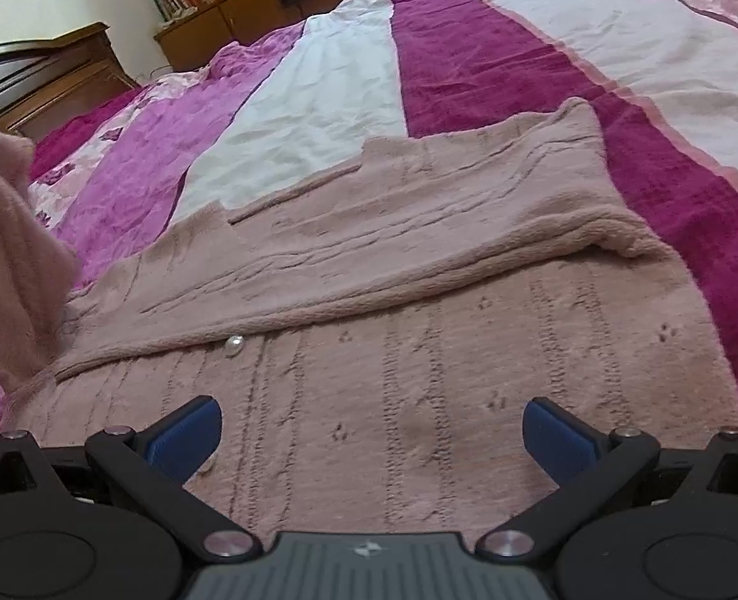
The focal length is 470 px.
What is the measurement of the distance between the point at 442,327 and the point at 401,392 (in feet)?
0.12

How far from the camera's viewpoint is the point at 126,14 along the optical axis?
1927 mm

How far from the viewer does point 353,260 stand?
0.922 ft

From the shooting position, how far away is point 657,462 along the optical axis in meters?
0.07

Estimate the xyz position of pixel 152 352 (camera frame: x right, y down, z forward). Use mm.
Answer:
(-141, 35, 287)

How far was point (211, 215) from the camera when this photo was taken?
429 mm

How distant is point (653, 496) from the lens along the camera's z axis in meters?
0.07

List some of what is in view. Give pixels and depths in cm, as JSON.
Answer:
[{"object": "pink knit cardigan", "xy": [434, 349], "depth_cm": 20.6}]

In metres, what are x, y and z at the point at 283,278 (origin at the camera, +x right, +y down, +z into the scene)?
(-0.053, -0.013, 0.291)

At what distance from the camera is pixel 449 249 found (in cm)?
24.8

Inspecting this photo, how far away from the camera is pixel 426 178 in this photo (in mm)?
341

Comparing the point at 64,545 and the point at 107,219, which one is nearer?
the point at 64,545

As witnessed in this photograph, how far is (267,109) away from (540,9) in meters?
0.44

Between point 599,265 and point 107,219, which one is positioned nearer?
point 599,265

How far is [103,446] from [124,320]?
30.8cm

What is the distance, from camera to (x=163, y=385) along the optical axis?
0.26 metres

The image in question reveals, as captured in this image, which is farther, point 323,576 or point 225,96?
point 225,96

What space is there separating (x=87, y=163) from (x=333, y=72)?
0.66 meters
